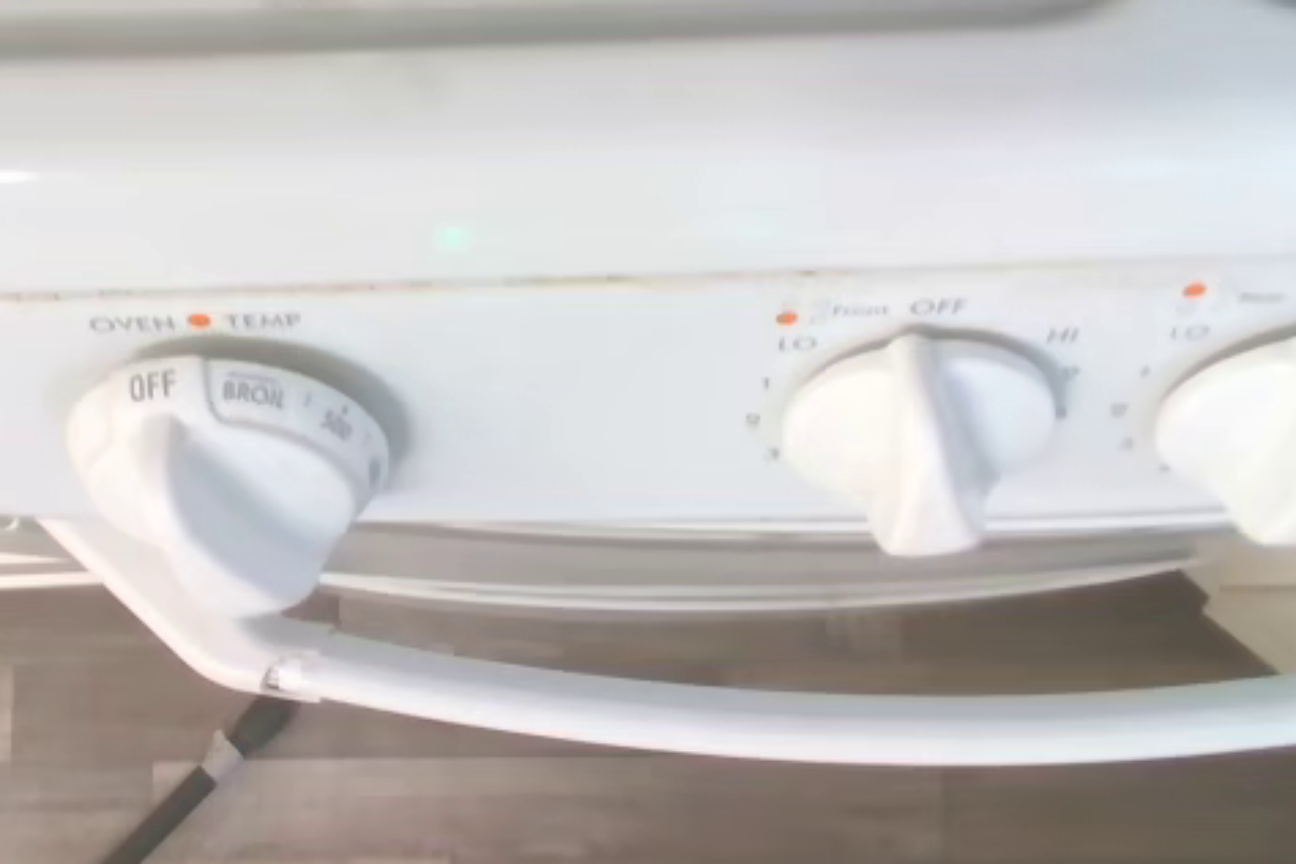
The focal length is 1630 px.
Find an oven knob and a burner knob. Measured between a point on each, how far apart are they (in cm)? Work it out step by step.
Oven knob: pixel (217, 466), depth: about 29.1 cm
Burner knob: pixel (925, 433), depth: about 28.5 cm
Offset in the image plane: about 12.4 cm
Depth offset = 29.1 - 28.5 = 0.6 cm
Distance = sqrt(offset in the image plane^2 + depth offset^2) = sqrt(12.4^2 + 0.6^2) = 12.4 cm
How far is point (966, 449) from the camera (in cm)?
30.2
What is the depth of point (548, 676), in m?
0.399
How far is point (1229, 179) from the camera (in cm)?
26.3
